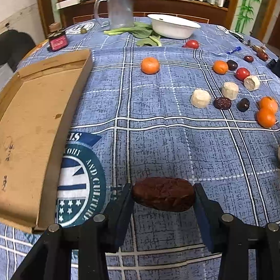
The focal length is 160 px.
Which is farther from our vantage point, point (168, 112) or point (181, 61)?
point (181, 61)

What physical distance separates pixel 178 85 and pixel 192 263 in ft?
0.812

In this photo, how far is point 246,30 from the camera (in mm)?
750

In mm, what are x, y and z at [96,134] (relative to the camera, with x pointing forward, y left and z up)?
(194, 55, 7)

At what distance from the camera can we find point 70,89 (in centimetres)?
25.0

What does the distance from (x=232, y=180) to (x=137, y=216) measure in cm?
11.2

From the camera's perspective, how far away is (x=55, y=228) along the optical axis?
2.66 inches

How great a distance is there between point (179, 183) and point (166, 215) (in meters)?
0.051

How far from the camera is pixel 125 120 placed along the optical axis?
0.203 meters

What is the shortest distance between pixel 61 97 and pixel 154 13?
889 millimetres

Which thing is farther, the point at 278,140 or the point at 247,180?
the point at 278,140

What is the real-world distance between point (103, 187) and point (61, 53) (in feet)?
0.903

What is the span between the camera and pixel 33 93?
0.256 metres

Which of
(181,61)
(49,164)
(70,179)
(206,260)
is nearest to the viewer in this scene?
(206,260)

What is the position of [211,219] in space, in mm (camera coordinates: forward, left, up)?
(71, -37, -43)

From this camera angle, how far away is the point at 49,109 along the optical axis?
22.5cm

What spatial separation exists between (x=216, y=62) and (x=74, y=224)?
0.352 meters

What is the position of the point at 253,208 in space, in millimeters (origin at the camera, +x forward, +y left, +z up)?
(129, -123, -77)

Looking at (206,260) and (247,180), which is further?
(247,180)

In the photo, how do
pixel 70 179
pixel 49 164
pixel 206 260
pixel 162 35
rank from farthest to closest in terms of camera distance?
pixel 162 35, pixel 70 179, pixel 49 164, pixel 206 260

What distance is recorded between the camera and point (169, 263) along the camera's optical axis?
0.108 metres

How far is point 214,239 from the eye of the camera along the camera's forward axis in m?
0.058

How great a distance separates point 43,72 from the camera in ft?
0.934
